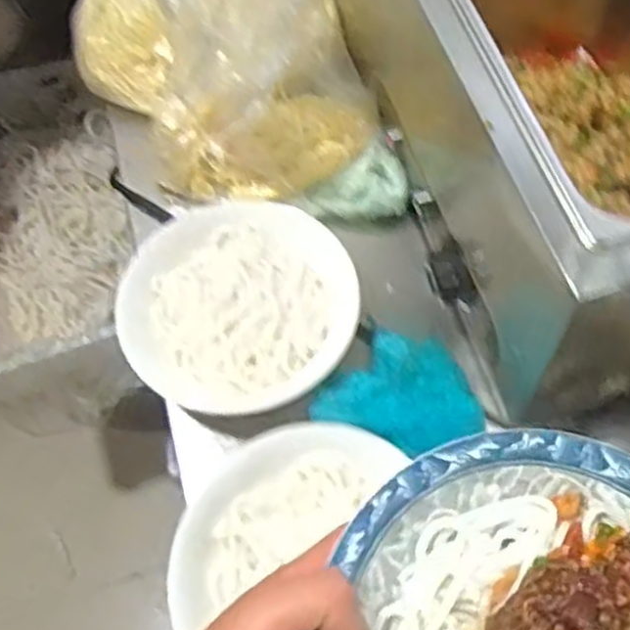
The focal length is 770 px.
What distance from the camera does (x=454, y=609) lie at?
1.123 ft

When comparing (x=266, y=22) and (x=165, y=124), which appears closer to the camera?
(x=266, y=22)

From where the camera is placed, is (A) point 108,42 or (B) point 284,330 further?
(A) point 108,42

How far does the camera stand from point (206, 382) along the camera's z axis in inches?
22.81

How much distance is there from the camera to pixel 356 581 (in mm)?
346

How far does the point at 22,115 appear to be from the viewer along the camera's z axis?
1.196 m

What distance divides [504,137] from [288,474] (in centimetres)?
26.8

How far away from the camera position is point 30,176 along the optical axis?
3.706 ft

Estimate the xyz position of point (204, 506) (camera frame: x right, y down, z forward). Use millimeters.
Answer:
(-69, 121, 520)

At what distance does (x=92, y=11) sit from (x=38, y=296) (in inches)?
19.72

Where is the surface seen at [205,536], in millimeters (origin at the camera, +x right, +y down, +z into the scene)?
(-68, 140, 521)

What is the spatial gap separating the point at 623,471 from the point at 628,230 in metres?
0.130

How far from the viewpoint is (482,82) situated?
444mm

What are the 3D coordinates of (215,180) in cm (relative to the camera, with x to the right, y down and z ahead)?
(-8.5, -11.9, 67.7)

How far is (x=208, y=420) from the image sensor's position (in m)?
0.592

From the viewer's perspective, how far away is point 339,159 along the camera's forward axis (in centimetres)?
66.3

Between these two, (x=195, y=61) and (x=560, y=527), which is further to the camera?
(x=195, y=61)

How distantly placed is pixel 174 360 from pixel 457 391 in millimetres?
208

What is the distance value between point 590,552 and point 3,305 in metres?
0.923

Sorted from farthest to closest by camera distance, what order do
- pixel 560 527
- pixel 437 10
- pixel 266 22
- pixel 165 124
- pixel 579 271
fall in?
pixel 165 124 > pixel 266 22 > pixel 437 10 > pixel 579 271 > pixel 560 527

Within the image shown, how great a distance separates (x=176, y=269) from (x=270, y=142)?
0.143m

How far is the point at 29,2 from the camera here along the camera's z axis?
1.104 metres

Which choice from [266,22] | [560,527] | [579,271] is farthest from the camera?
[266,22]
